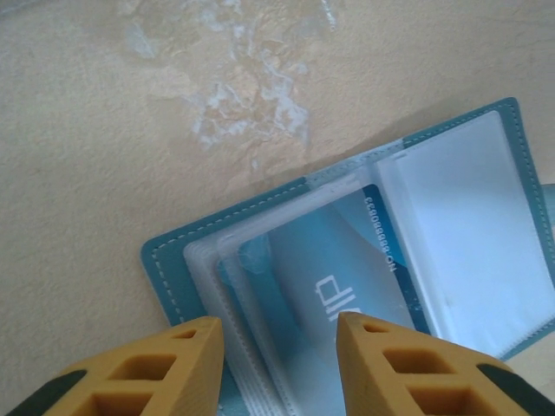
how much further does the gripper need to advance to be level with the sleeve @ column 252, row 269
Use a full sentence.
Measured along the approach axis, the fingertips are short of the sleeve @ column 252, row 269 by 0.5 inches.
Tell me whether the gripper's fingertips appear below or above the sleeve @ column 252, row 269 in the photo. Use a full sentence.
The gripper's fingertips appear below the sleeve @ column 252, row 269 in the photo.
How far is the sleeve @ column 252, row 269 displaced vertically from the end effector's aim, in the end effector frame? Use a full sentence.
In the eye-in-hand camera, the up/down gap between the gripper's aim and the sleeve @ column 252, row 269 is 0.4 inches up.
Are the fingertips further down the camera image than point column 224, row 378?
No.
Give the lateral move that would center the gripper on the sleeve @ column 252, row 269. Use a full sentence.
Centering the tool tip on the sleeve @ column 252, row 269 calls for a sideways translation of 0.3 inches left.
